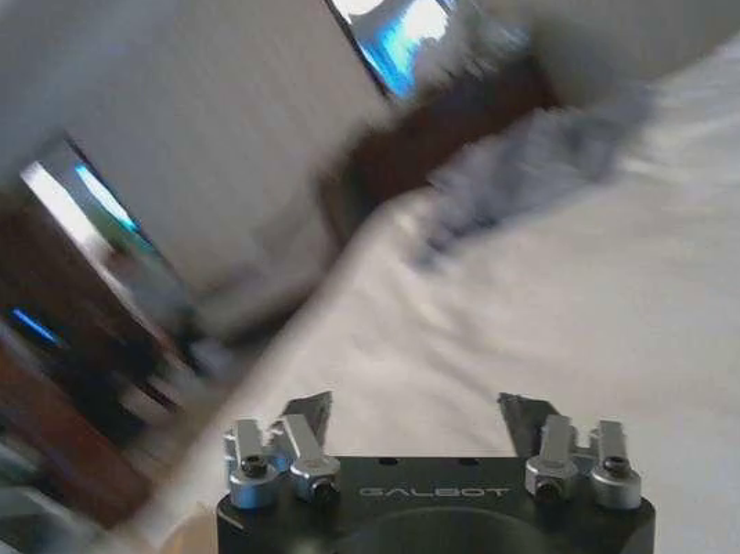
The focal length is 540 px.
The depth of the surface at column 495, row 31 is 9.1 feet.
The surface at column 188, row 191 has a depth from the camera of 14.2 feet.
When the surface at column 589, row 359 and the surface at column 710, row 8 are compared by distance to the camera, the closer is the surface at column 589, row 359.
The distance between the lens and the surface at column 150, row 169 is 14.3 feet.
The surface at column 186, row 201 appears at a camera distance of 14.4 feet.
